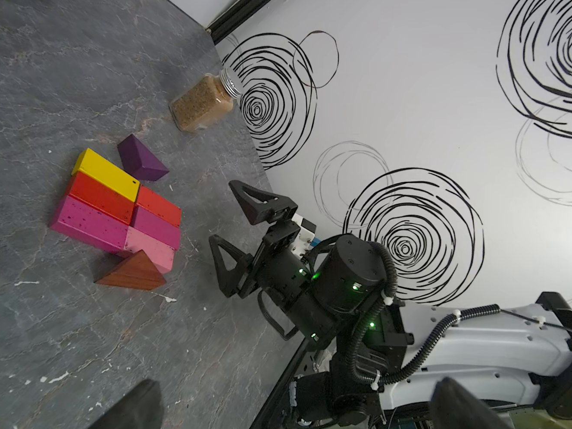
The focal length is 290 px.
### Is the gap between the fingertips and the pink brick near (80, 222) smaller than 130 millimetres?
no

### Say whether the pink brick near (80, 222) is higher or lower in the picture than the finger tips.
In the picture, the pink brick near (80, 222) appears higher than the finger tips.

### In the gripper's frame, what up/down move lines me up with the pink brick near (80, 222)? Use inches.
The gripper should go 1.1 inches down.

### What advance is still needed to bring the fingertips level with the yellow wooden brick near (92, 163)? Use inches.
Estimated 9.1 inches.

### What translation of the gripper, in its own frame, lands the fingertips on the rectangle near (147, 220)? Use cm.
Shift 17.0 centimetres to the left, 5.7 centimetres down and 23.9 centimetres forward.

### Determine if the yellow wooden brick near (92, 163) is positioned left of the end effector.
yes

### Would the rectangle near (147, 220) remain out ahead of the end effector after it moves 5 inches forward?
yes

